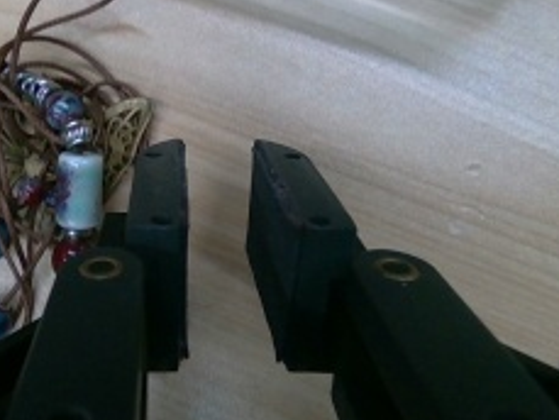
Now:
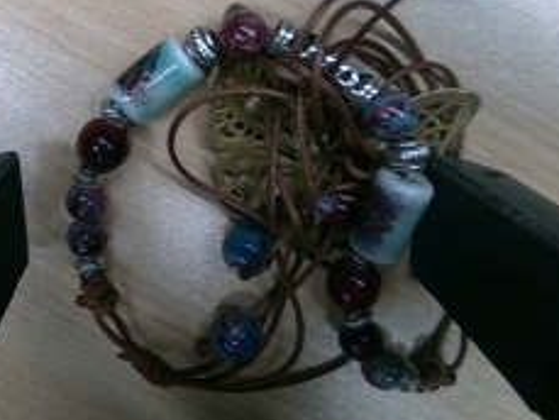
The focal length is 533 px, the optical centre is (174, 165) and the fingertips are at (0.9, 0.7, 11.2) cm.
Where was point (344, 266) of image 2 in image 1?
[62, 242]
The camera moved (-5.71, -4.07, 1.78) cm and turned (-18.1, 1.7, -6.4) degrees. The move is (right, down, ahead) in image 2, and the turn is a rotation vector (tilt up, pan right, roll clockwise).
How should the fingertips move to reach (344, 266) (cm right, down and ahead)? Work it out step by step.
Same point in image 1: (62, 242)
Lens distortion: small
Corrected for the turn = (62, 242) rotated by (18.1, -1.7, 6.4) degrees = (46, 58)
Disparity in x = 46 - 344 = -298 px
Pixels from centre = 46 - 174 = -128 px
Depth = (focal length × move right - pixels from centre × move ahead) / disparity = (533 × (-5.71) - (-128) × 1.78) / (-298) = (-3043.43 - (-227.84)) / (-298) = -2815.59 / (-298) = 9.4 cm
Right of the camera = (x - centre x) × depth / focal length = (344 - 174) × 9.4 / 533 = 3.0 cm
Down from the camera = (y - centre y) × depth / focal length = (266 - 165) × 9.4 / 533 = 1.8 cm
From the fingertips = (right, down, depth) - fingertips = (3.0, 1.8, 9.4) - (0.9, 0.7, 11.2) = (2.1, 1.1, -1.8) cm
Would closing now pinch that exact spot? maybe
